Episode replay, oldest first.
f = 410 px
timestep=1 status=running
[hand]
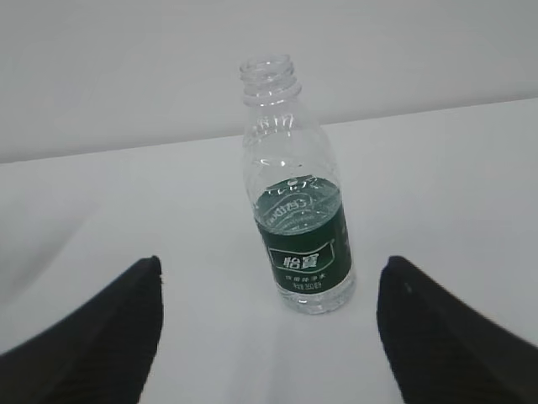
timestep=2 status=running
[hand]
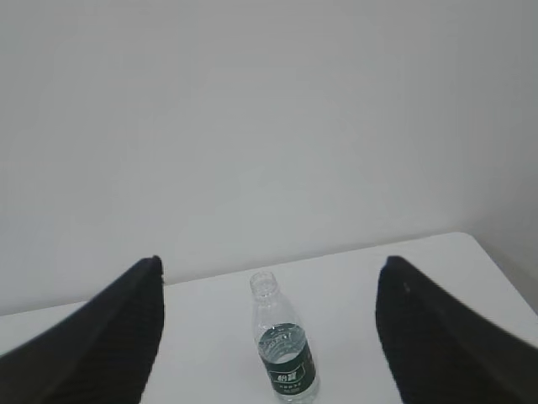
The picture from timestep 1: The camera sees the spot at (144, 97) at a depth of 0.542 metres.
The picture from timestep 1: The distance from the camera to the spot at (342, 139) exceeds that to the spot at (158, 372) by 0.210 metres.
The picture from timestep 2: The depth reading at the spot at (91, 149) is 0.657 metres.
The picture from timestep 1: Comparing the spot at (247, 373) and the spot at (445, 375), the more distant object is the spot at (247, 373).
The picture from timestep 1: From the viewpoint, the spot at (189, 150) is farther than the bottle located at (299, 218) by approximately 0.298 metres.
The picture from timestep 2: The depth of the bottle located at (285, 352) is 0.463 metres.
